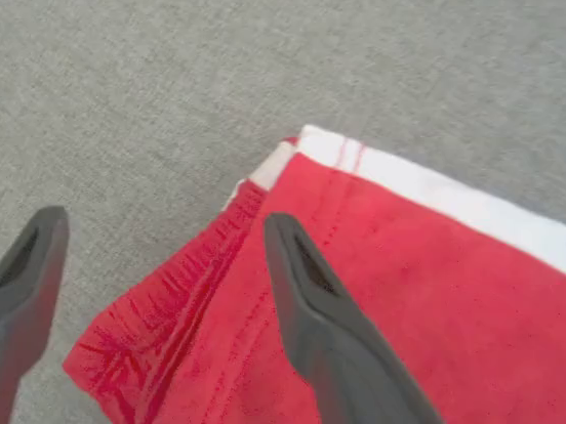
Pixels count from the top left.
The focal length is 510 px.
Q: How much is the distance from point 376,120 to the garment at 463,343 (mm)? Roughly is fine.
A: 80
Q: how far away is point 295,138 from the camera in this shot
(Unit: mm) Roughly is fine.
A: 197
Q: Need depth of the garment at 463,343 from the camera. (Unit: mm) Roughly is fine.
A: 183
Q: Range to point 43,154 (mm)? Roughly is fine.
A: 197
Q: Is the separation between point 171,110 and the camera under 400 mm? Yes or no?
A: yes
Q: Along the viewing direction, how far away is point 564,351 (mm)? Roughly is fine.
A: 184
